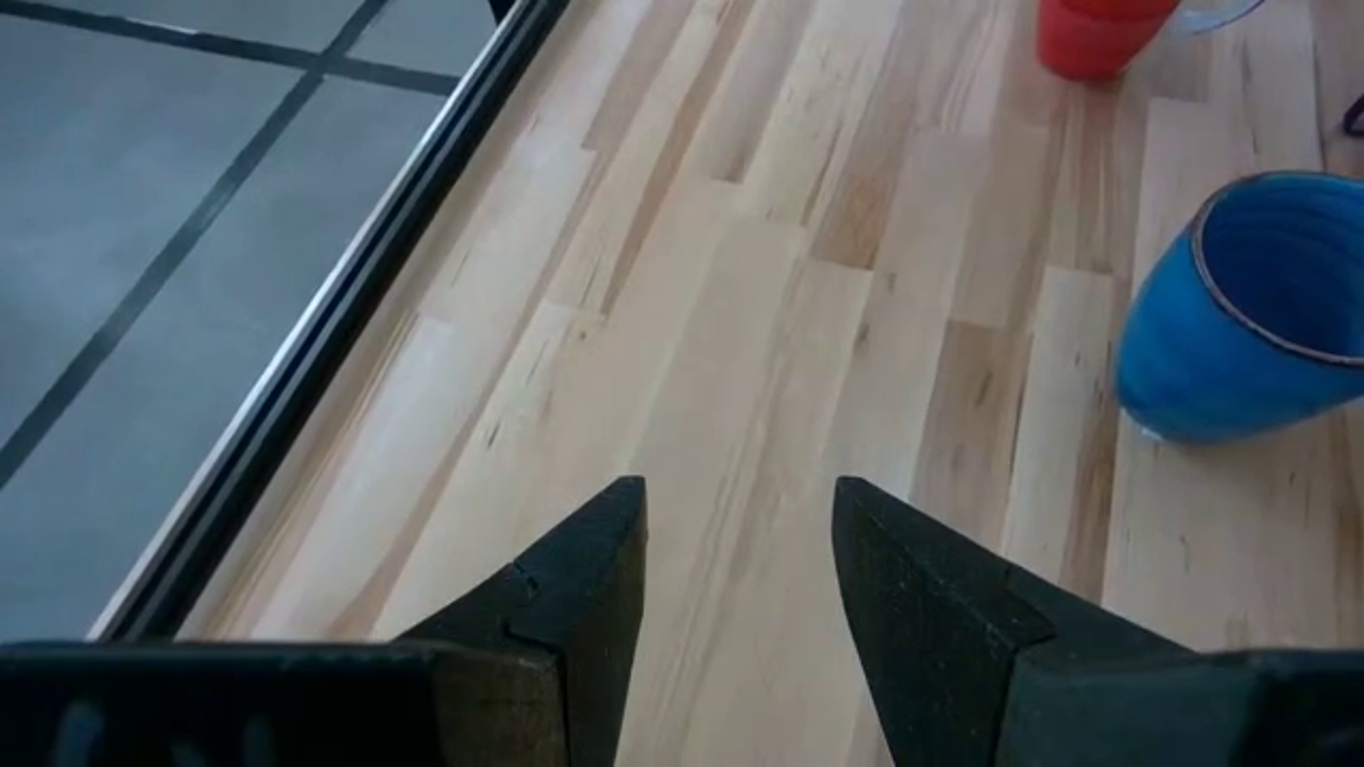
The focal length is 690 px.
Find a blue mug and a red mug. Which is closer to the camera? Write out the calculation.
Blue mug: pixel (1243, 333), depth ≈ 24.2 cm
Red mug: pixel (1081, 41), depth ≈ 40.6 cm
Comparison: 24.2 < 40.6
Answer: blue mug
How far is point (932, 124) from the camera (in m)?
0.432
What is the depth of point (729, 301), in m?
0.388
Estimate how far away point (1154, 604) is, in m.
0.295
